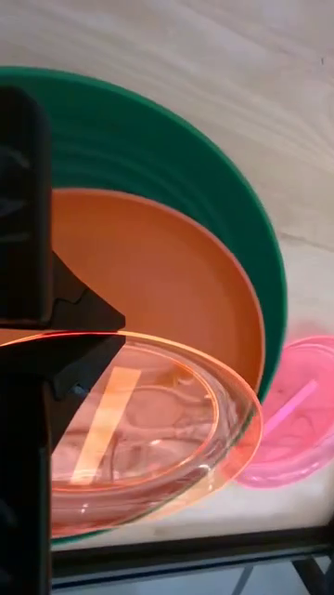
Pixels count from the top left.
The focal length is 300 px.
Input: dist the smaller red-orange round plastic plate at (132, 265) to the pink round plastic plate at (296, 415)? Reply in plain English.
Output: roughly 21.1 cm
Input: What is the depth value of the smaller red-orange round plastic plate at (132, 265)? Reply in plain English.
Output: About 14.7 cm.
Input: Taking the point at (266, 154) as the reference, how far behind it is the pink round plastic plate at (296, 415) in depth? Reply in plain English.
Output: The pink round plastic plate at (296, 415) is farther by 7.7 cm.
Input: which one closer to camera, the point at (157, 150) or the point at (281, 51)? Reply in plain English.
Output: The point at (157, 150) is closest.
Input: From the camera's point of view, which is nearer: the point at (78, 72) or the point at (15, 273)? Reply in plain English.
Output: The point at (15, 273) is the nearer one.
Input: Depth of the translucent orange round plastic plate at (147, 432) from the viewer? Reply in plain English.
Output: Approximately 15.4 cm.
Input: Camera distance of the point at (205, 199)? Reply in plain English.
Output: About 14.9 cm from the camera.
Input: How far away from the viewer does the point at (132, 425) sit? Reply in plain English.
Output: Approximately 15.2 cm.
